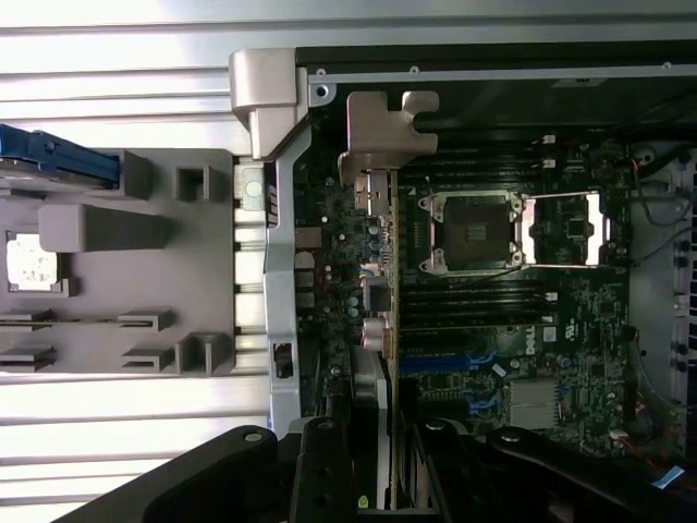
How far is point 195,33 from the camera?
0.385 metres

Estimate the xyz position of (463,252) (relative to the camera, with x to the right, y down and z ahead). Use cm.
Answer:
(10.3, -1.3, 38.2)

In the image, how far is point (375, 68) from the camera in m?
0.226

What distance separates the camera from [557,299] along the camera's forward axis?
0.384 m

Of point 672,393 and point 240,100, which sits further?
point 672,393

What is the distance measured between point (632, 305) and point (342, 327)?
0.901ft

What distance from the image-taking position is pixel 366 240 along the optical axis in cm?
38.1

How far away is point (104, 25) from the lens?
384 millimetres

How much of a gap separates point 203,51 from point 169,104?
2.22 inches

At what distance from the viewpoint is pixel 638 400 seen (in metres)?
0.398

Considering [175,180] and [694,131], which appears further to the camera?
[694,131]

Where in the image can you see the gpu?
(383, 327)

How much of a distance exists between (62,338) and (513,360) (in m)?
0.417

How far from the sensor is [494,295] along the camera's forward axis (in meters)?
0.385

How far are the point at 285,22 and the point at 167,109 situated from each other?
134 mm

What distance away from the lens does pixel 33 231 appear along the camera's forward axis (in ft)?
1.236

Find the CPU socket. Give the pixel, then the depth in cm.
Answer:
(469, 231), 38.0 cm

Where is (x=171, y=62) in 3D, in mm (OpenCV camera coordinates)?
(-160, -186, 387)
